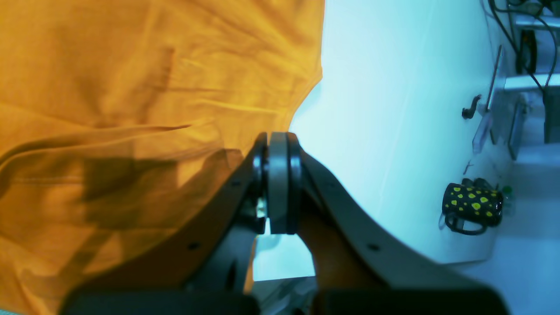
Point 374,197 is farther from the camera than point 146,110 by 20.7 centimetres.
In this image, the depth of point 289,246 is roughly 25.3 centimetres.
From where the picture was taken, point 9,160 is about 11.3 centimetres away.
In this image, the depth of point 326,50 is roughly 24.2 centimetres.
